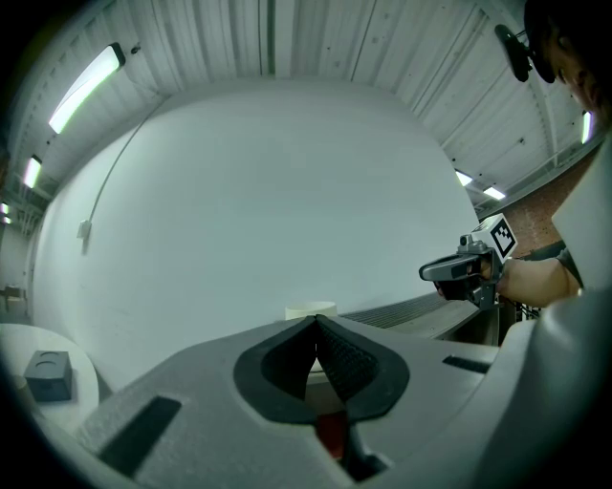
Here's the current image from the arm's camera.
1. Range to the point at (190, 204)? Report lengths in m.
about 0.382m
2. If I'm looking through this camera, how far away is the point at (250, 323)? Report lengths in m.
about 0.320m
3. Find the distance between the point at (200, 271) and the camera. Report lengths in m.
about 0.335m
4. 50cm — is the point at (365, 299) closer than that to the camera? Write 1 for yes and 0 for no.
1
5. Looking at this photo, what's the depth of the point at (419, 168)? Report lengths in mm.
about 509mm
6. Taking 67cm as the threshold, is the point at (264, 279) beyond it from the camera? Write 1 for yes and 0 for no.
0
